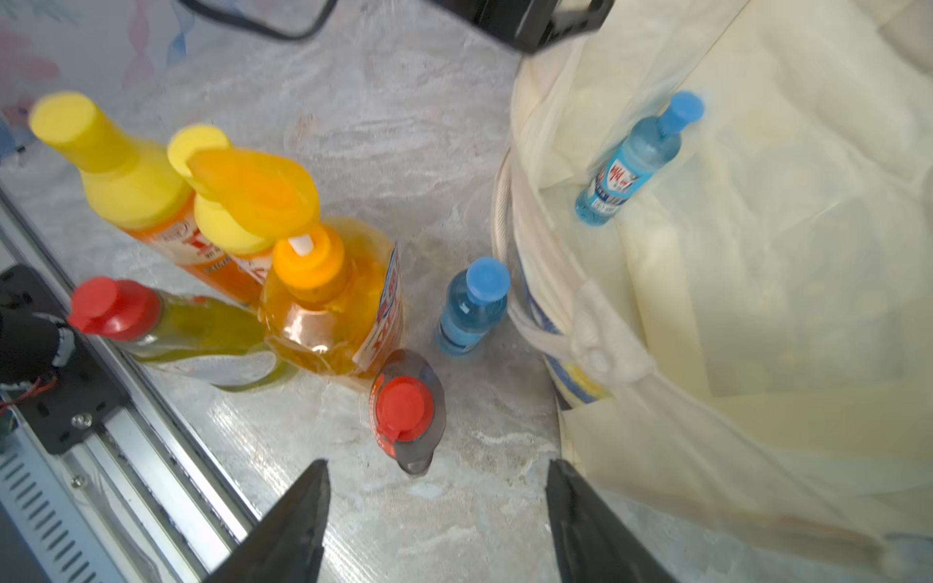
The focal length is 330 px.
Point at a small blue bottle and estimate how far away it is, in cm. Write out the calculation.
Position in the image: (638, 160)
Edges: (622, 141), (655, 174)
Apparent span = √((655 - 622)² + (174 - 141)²) = 47 px
Real span ≈ 4.7 cm
Distance = focal length × real span / apparent span = 330 × 4.7 / 47 = 33.0 cm
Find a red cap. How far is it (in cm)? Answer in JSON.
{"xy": [406, 408], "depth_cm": 16.1}
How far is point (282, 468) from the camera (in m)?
0.328
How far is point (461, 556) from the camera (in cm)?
31.7
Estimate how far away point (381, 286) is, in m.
0.193
